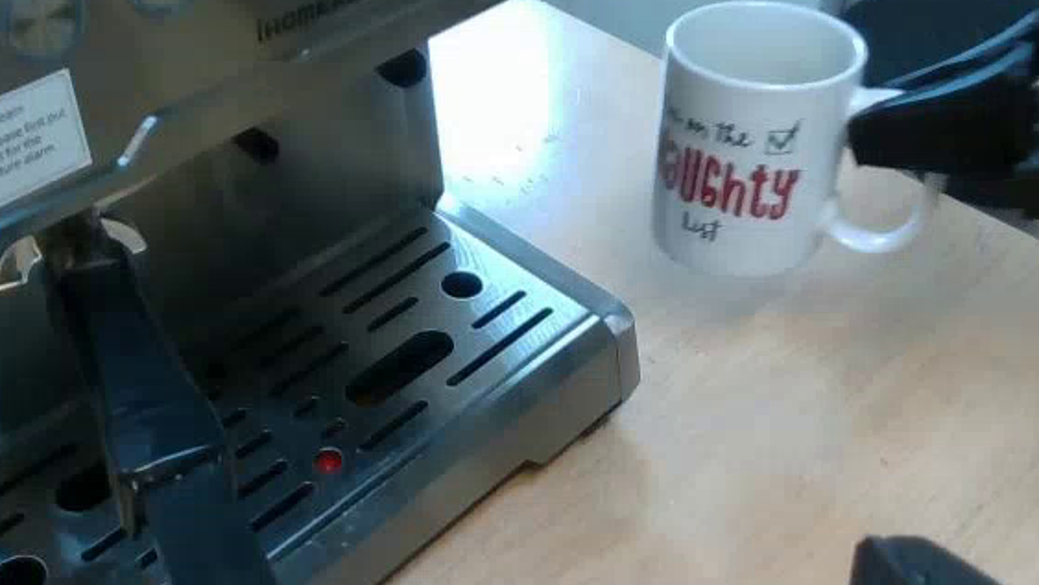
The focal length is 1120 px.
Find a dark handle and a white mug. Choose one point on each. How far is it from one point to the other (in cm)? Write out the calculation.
Dark handle: pixel (170, 462), depth ≈ 24.3 cm
White mug: pixel (764, 89), depth ≈ 43.7 cm
Gap in the image plane ≈ 22.2 cm
Depth gap = 43.7 − 24.3 = 19.4 cm
Total distance = √(gap in the image plane² + depth gap²) = √(22.2² + 19.4²) = 29.5 cm
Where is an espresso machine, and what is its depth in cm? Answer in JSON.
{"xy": [203, 346], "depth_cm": 46.7}
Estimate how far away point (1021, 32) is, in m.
0.43
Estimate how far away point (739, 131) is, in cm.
45.3
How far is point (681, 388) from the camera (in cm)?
54.3
